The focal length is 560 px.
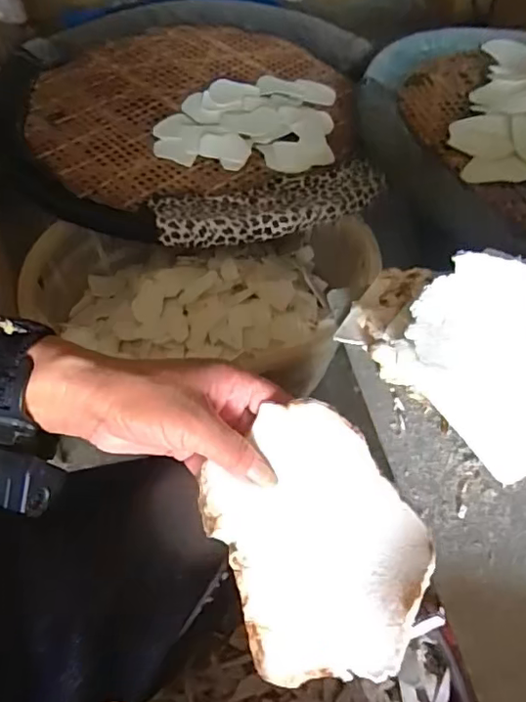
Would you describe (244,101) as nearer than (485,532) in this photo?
No

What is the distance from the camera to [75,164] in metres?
1.088

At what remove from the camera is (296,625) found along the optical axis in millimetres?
303

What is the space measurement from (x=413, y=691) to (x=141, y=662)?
251mm

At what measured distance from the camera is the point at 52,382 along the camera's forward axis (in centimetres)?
29.5

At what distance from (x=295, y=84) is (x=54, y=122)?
0.552 meters

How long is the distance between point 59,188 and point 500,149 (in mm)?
838

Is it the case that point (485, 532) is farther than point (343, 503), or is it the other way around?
point (485, 532)

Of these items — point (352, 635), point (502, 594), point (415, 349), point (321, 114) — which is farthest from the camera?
point (321, 114)

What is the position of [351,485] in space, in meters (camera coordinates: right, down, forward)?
(0.049, 0.075, 0.316)

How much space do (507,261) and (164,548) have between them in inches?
14.13

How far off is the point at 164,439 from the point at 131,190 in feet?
2.800

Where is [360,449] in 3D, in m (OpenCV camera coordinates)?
(0.055, 0.055, 0.317)

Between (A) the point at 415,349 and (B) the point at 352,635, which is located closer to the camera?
(B) the point at 352,635

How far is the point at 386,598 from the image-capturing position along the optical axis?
0.959 ft

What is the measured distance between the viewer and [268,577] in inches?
12.22

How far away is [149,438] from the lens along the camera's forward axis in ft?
0.976

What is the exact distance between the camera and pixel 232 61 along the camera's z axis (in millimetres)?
1340

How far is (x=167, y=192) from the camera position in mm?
1047

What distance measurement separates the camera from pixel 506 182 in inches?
39.77

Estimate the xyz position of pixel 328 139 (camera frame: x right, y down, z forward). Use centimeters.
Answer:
(14.1, -45.2, 119.0)

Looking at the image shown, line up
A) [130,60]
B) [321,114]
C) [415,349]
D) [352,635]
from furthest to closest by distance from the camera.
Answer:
[130,60], [321,114], [415,349], [352,635]

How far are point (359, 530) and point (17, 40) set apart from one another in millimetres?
1542
